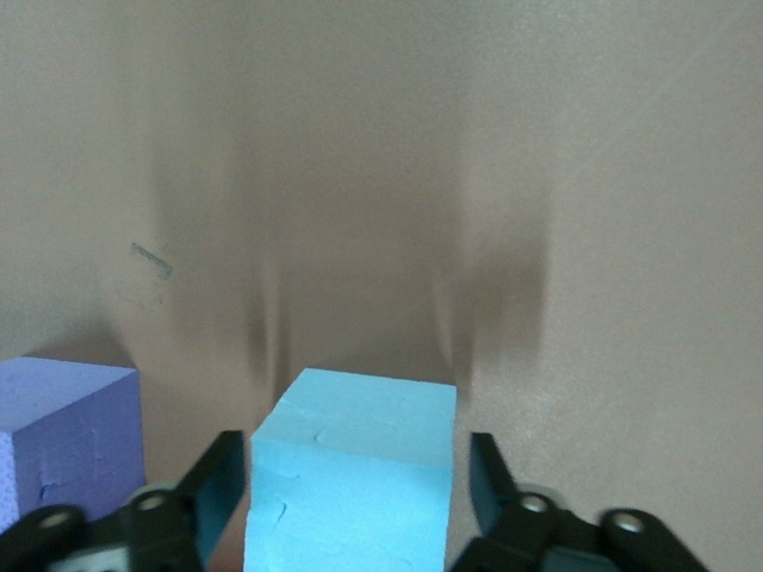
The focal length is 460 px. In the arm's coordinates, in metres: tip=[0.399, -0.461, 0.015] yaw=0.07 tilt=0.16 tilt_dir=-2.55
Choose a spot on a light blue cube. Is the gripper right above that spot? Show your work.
Light blue cube: pixel (358, 478)
Spot straight below the gripper: (356, 465)
Error right in the image ≈ 0.008 m
Error up in the image ≈ 0.016 m, ignoring height (the point only appears below the landing spot because of the viewpoint)
Image right, in the arm's axes = (cos(yaw), sin(yaw)) = (cos(0.07), sin(0.07)) = (0.998, 0.070)
Image up, in the arm's axes = (-sin(yaw), cos(yaw)) = (-0.070, 0.998)
Move = error right × image right + error up × image up = 0.008 × (0.998, 0.070) + 0.016 × (-0.070, 0.998) = (0.007, 0.017) m
Goal = tip + move = (0.399, -0.461) + (0.007, 0.017) = (0.406, -0.444) m
Length of the move = √(0.007² + 0.017²) = 0.018 m
Lined up (within 0.02 m)? 0.018 < 0.02, so yes
